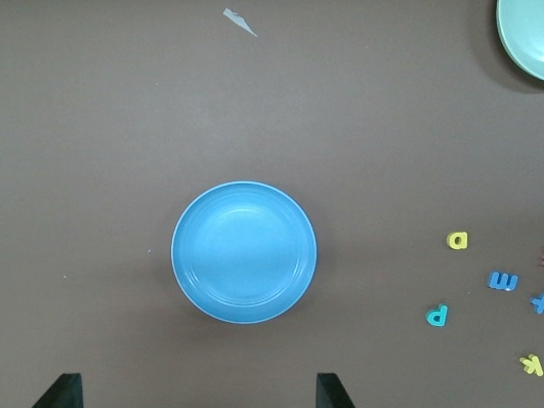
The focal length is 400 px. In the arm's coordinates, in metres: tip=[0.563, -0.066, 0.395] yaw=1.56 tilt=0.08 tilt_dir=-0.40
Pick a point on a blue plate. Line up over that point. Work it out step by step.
Blue plate: at (244, 240)
Going straight down, the gripper lands at: (226, 230)
Error right in the picture ≈ 0.024 m
Error up in the picture ≈ -0.014 m
Picture right, in the arm's axes = (cos(yaw), sin(yaw)) = (cos(1.56), sin(1.56)) = (0.011, 1.000)
Picture up, in the arm's axes = (-sin(yaw), cos(yaw)) = (-1.000, 0.011)
Move = error right × picture right + error up × picture up = 0.024 × (0.011, 1.000) + (-0.014) × (-1.000, 0.011) = (0.014, 0.024) m
New position = tip + move = (0.563, -0.066) + (0.014, 0.024) = (0.577, -0.042) m
Length of the move = √(0.014² + 0.024²) = 0.028 m
Lined up already (within 0.02 m)? 0.028 ≥ 0.02, so no
